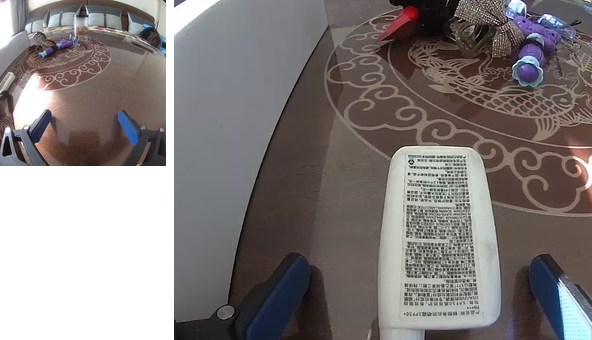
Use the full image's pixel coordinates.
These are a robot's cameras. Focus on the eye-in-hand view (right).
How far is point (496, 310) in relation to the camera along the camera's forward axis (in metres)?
0.080

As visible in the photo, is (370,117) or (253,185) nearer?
(253,185)

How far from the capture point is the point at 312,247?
4.78 inches

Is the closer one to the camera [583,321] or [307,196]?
[583,321]

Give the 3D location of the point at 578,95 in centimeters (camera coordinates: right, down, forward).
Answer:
(15.9, -6.4, 16.9)

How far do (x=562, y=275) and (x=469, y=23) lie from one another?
0.629ft

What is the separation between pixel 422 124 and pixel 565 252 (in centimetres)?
11.1

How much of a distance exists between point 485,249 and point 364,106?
0.406ft

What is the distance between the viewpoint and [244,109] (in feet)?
0.433

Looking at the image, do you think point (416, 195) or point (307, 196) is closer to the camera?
point (416, 195)

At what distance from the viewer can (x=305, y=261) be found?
0.360ft

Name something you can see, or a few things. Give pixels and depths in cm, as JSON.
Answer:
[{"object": "glittery bow hair clip", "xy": [486, 13], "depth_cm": 16.6}, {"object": "purple toy", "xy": [531, 54], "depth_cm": 17.2}, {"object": "white board", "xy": [197, 107], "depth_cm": 9.2}, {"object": "white sunscreen bottle", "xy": [439, 240], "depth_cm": 9.9}]

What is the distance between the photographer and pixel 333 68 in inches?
8.42

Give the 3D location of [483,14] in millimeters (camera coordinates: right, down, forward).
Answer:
(73, -122, 167)

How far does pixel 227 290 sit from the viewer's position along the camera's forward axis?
10.3cm

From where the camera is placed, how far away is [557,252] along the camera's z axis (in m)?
0.103

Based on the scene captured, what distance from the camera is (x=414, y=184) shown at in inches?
4.50

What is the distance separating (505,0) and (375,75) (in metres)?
0.225
